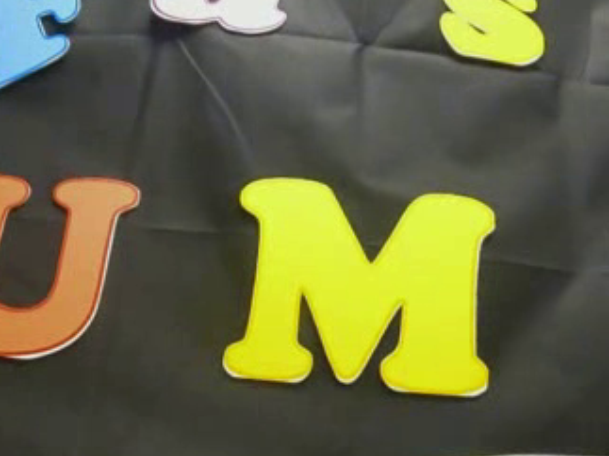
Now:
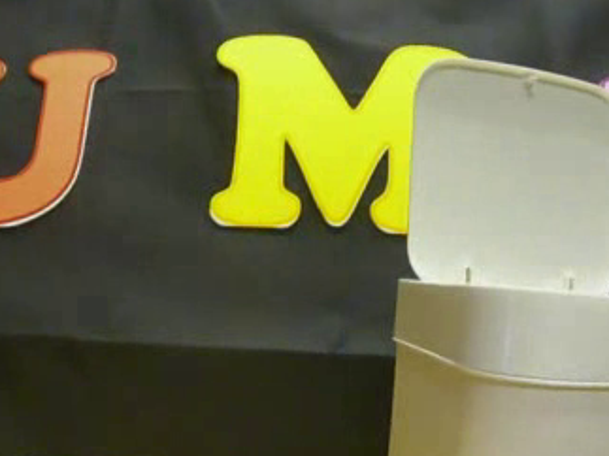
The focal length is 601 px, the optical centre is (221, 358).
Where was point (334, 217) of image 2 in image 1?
[345, 374]
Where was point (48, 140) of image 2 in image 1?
[68, 272]
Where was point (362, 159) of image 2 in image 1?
[376, 315]
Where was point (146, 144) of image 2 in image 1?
[164, 286]
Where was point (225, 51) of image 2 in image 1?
[248, 193]
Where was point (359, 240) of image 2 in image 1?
[367, 397]
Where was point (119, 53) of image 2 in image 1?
[144, 185]
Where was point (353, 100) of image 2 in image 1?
[371, 253]
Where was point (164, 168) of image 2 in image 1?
[181, 313]
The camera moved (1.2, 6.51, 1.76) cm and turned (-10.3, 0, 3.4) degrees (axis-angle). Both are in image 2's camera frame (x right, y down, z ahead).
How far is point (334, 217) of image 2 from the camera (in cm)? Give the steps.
Match in image 1: (345, 374)
Lens distortion: too large to triangulate
Depth ≈ 64.8 cm
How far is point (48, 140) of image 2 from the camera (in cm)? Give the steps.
Match in image 1: (68, 272)
Lens distortion: too large to triangulate
Depth ≈ 64.7 cm
